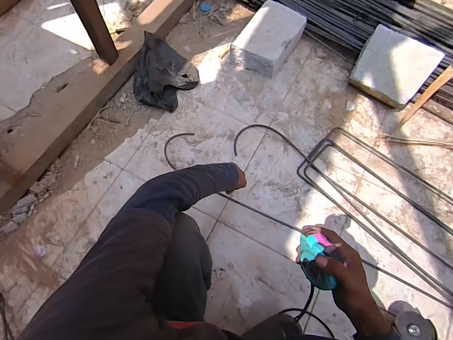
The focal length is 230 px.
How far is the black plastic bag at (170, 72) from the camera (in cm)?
95.3
